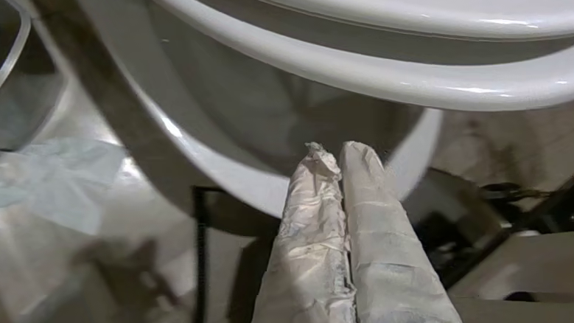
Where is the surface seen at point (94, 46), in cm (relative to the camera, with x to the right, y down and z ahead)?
(-34.7, -20.7, 87.0)

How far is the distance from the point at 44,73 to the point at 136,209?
0.275 metres

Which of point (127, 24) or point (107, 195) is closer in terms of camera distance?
point (127, 24)

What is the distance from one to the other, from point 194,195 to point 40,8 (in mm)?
424

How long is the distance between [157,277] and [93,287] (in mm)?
111

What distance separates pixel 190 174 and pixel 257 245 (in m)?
0.191

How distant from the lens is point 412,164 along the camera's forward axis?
1.698 ft

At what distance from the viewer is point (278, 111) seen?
2.168 feet

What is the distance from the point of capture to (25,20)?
21.80 inches

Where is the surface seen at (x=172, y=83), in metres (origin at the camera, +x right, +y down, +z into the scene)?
(-0.116, -0.078, 0.488)

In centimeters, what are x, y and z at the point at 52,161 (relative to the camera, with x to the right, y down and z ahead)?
(-40.6, 0.1, 82.5)

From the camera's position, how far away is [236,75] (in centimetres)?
65.6

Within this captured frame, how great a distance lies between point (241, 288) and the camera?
93.3cm

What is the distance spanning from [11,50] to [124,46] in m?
0.170

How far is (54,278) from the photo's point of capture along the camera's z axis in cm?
82.5

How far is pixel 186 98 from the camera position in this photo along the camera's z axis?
1.617 feet

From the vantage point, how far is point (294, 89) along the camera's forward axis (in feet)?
2.199

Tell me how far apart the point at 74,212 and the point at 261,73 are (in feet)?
1.414

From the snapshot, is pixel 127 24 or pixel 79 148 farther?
pixel 79 148

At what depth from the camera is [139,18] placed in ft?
1.572
